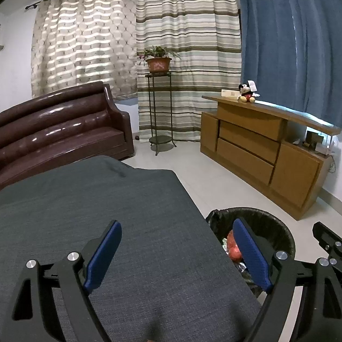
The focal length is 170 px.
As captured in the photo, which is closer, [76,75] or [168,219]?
[168,219]

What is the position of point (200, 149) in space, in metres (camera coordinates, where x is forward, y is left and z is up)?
(1.932, -0.350, 0.254)

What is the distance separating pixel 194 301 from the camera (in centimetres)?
15.2

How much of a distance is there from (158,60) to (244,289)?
184.1 cm

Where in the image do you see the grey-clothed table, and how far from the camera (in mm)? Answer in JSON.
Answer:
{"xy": [80, 213], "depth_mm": 297}

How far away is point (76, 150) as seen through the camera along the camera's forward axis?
4.735ft

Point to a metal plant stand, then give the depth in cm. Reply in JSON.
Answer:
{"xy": [161, 139], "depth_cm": 195.3}

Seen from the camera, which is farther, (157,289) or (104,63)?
(104,63)

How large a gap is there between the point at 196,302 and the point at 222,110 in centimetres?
142.2

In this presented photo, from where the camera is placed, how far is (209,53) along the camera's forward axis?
1560 millimetres

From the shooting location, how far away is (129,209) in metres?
0.31

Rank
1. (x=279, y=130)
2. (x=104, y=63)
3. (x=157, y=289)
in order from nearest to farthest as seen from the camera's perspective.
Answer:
(x=157, y=289) < (x=279, y=130) < (x=104, y=63)

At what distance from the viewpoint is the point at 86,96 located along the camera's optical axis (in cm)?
177.8

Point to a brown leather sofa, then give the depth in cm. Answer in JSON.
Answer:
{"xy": [52, 137], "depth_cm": 153.3}

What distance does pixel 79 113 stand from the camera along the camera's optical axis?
1763mm

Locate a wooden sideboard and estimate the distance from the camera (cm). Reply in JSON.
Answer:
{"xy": [263, 153], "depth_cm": 108.4}

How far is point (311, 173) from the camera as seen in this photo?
0.74 metres

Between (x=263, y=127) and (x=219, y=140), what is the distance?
572 mm

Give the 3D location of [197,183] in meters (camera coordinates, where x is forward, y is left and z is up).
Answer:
(1.392, -0.229, -0.105)

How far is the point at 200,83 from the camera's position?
178.5cm

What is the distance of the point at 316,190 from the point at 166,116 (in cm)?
182.0
